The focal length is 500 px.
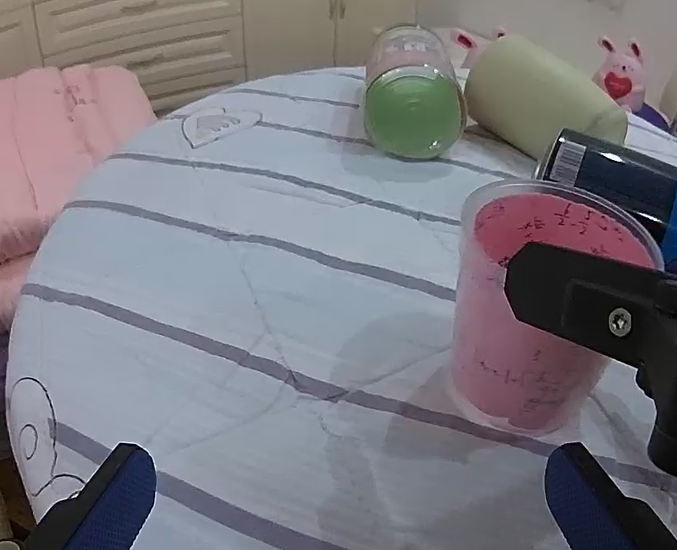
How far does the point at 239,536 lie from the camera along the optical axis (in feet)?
0.42

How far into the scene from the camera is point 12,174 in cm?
67.4

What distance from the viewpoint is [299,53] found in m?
1.93

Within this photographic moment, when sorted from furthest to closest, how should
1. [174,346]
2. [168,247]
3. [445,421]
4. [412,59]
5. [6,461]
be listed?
[6,461] → [412,59] → [168,247] → [174,346] → [445,421]

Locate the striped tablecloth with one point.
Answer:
(236, 293)

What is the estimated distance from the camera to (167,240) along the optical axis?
24.1 centimetres

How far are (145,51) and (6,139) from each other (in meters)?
1.05

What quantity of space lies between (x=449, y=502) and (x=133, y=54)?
6.332ft

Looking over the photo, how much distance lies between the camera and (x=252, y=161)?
0.998 ft

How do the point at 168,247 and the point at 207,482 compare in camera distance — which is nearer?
the point at 207,482

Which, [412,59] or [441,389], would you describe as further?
[412,59]

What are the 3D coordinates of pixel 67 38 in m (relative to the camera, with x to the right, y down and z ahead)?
(-0.991, -0.883, 1.472)

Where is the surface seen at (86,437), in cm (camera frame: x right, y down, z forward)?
(-9.0, 5.6, 15.3)

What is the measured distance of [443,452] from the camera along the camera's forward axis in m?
0.15

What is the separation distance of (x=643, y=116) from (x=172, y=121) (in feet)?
2.94

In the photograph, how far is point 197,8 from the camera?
1.64 meters

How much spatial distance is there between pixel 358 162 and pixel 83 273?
6.96 inches

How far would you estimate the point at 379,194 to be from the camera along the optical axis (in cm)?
27.8
